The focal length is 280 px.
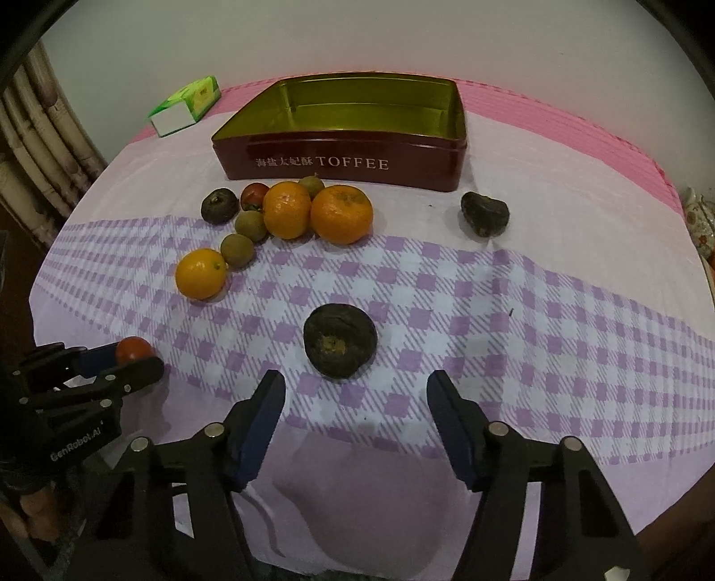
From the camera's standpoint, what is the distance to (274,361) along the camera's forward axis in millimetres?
150

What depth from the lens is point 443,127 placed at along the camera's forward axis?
27.1 centimetres

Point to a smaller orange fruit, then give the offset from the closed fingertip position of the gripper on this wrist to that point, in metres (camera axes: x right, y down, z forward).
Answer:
(200,273), offset (-0.101, -0.056, 0.026)

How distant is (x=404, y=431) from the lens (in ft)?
0.420

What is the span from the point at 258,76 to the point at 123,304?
20.87 inches

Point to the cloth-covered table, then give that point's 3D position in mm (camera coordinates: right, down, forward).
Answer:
(536, 313), at (118, 6, 150)

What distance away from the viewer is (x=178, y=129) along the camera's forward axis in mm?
352

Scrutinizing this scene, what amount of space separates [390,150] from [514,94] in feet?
1.292

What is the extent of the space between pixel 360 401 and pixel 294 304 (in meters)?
0.071

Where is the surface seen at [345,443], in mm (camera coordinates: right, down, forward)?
(-5, 71, 127)

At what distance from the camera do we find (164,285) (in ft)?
0.595

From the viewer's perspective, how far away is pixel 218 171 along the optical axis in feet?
0.828

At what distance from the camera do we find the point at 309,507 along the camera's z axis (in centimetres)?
11.1

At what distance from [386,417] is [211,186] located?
26.8 centimetres

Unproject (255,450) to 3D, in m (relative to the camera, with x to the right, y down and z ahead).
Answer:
(-0.031, 0.046, 0.073)

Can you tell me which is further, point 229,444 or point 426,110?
point 426,110

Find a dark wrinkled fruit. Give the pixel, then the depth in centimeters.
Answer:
(340, 340), 13.1 centimeters

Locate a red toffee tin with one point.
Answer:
[340,161]

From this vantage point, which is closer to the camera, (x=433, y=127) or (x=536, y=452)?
(x=536, y=452)

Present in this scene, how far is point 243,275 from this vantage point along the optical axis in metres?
0.180
